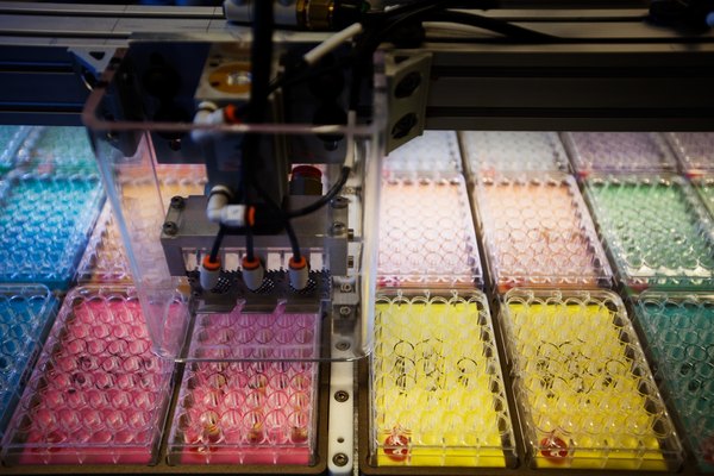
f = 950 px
<question>I'm about to grab the clear acrylic panel. How wide is it in m? A rough figure will do. Tell me briefly.</question>
<answer>Around 0.20 meters, I'd say.</answer>
<question>Measure longest side of the 96-well microplate seen at (584,384). (Unit: m) A rough figure will do. Tell me briefly.</question>
<answer>0.13 meters end to end.</answer>
<question>Does the 96-well microplate seen at (584,384) measure less than 0.2 meters from side to side?</question>
<answer>Yes.</answer>
<question>what depth is the 96-well microplate seen at (584,384) at
(Unit: m) A rough figure will do. Answer in a sentence.</question>
<answer>The depth is 0.59 meters.</answer>
<question>Depth estimate for the clear acrylic panel, please. (Unit: m) A rough figure will do. Answer in a sentence.</question>
<answer>I'd say 0.53 meters.</answer>
